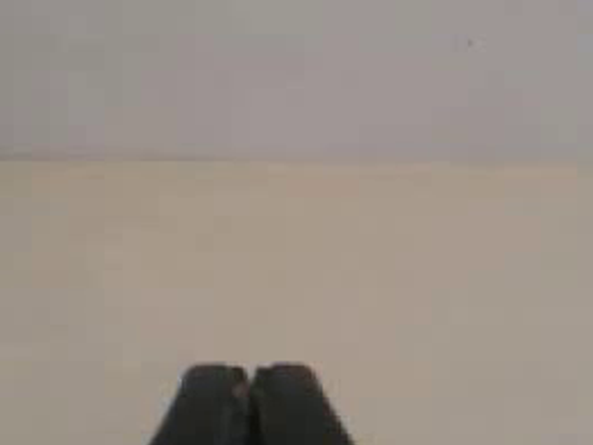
Prompt: Estimate depth: the spot at pixel [307, 443]. (in cm)
Response: 9.9

Prompt: Is the spot at pixel [164, 48] more than 30 centimeters from where the picture was taken? Yes or no?
Response: Yes.

Prompt: What depth would a depth sensor at the camera report for the spot at pixel [405, 323], in cm?
Response: 54.0

Prompt: How far away does the spot at pixel [553, 182] sit from the point where this was shot, in cm?
Response: 68.0

Prompt: What's the camera depth reading for the spot at pixel [575, 173], in cm?
Response: 69.5

Prompt: Camera distance of the spot at pixel [360, 189], in cm?
Response: 66.7

Prompt: Tell me the distance from the viewpoint to the spot at pixel [51, 232]. (in cm)
Response: 62.0

